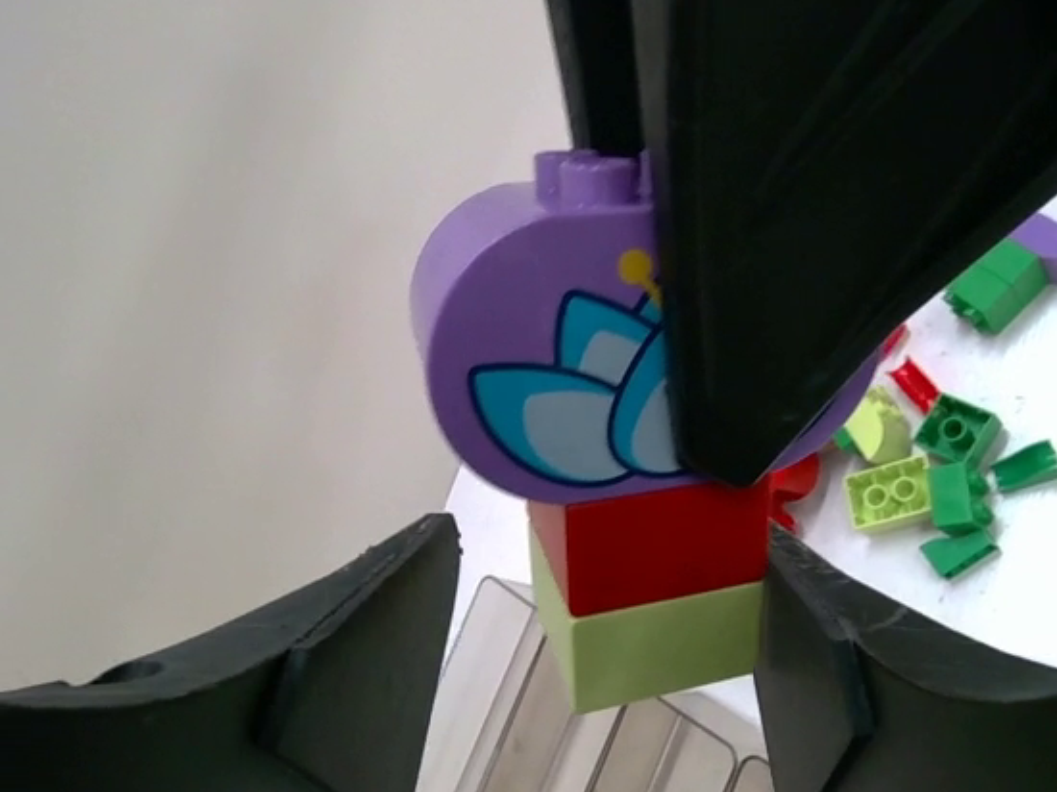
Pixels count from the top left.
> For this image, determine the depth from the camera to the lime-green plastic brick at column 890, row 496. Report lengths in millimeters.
Approximately 412mm
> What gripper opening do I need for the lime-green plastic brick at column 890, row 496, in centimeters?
Approximately 4.3cm
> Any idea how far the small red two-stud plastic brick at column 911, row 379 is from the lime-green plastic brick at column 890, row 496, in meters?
Approximately 0.071m
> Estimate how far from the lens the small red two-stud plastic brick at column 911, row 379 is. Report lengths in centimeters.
Approximately 43.0cm
